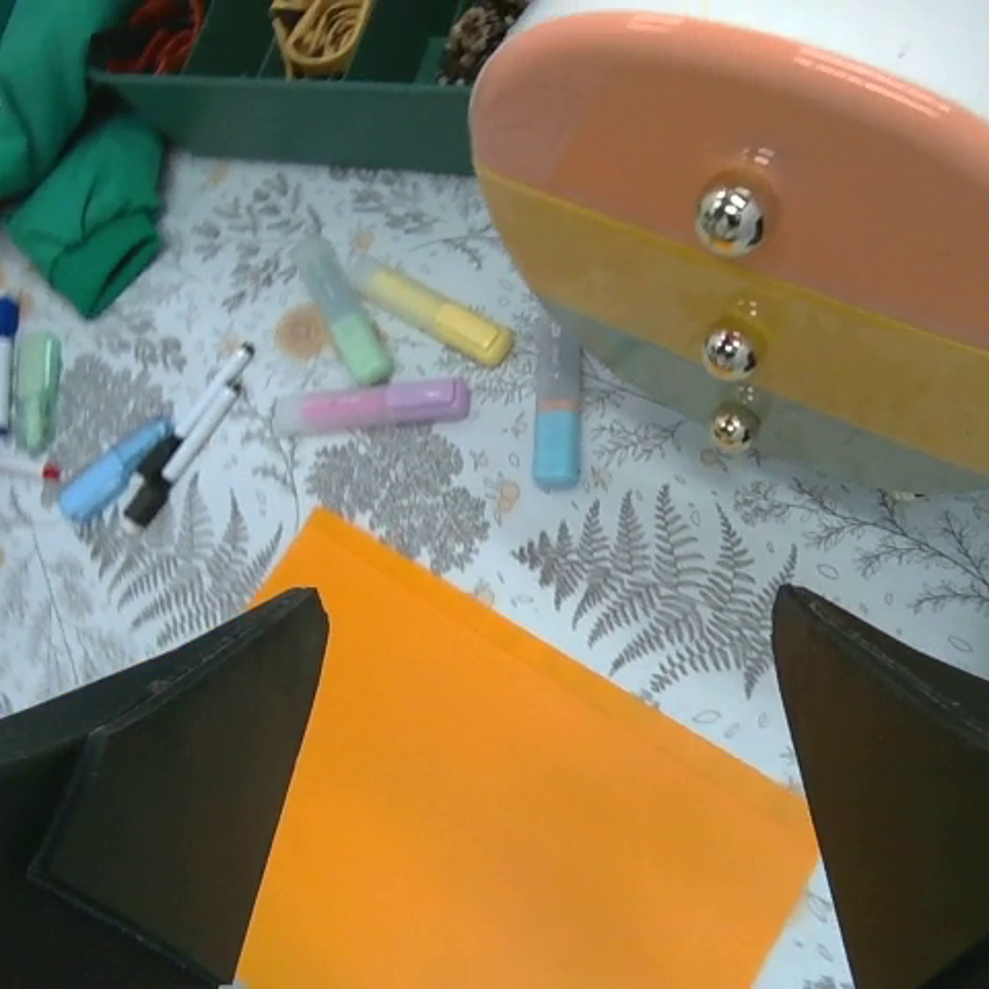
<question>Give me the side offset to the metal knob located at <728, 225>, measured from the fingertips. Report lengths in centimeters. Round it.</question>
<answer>Close to 5 centimeters right.</answer>
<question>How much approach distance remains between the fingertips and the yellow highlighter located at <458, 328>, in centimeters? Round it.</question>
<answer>It's 29 centimeters.</answer>
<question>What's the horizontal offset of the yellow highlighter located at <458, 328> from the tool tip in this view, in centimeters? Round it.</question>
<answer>5 centimeters left, roughly.</answer>
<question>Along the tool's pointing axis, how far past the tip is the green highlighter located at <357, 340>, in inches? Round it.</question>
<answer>Looks like 12 inches.</answer>
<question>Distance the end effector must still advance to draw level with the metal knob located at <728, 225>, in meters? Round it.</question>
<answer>0.12 meters or so.</answer>
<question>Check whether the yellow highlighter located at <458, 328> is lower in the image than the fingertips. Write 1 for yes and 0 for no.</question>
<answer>0.</answer>
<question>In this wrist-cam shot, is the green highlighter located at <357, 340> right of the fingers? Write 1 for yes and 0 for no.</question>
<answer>0</answer>
